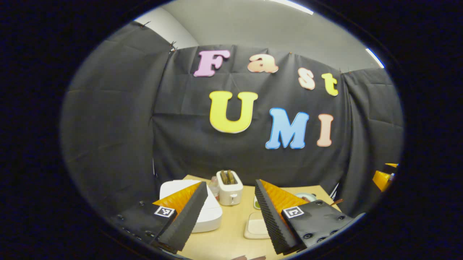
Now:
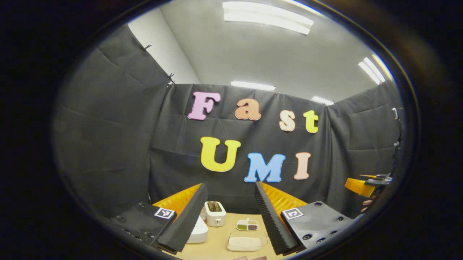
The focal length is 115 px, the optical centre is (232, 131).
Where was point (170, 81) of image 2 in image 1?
[173, 48]
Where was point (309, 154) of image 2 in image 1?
[331, 117]
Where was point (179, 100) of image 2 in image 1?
[183, 62]
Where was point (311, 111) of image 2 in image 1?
[329, 74]
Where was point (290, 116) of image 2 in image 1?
[308, 74]
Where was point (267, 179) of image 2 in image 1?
[290, 144]
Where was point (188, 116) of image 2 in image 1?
[195, 74]
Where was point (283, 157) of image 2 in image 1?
[306, 117]
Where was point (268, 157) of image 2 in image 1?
[292, 116]
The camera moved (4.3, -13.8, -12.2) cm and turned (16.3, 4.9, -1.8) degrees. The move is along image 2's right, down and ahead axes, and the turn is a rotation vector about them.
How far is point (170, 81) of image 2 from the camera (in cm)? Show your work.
In image 1: (173, 48)
Lens distortion: too large to triangulate
Estimated depth: about 118.5 cm
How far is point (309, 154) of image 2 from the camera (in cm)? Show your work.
In image 1: (331, 117)
Lens distortion: too large to triangulate
Estimated depth: about 88.8 cm
